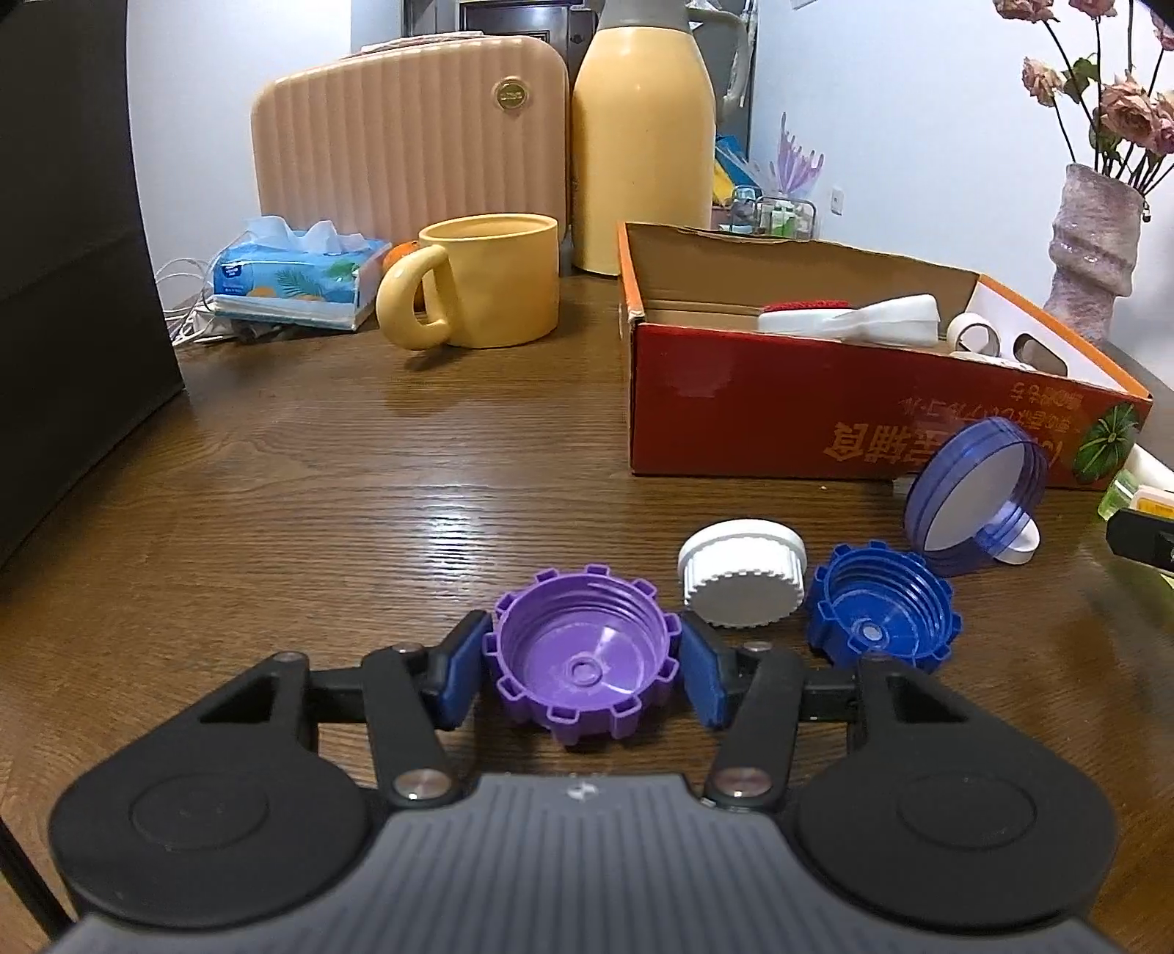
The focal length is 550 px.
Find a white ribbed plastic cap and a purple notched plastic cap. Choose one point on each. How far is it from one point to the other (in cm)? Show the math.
White ribbed plastic cap: at (739, 571), depth ≈ 14.7 cm
Purple notched plastic cap: at (577, 647), depth ≈ 15.1 cm
Offset across the image ≈ 5.0 cm
Depth offset = 15.1 - 14.7 = 0.4 cm
Distance = √(offset across the image² + depth offset²) = √(5.0² + 0.4²) = 5.0 cm
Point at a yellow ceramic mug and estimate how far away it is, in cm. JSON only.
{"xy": [486, 273], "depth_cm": 32.0}
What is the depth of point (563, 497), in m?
0.229
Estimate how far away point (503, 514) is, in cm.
22.1
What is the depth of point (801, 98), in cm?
173.0
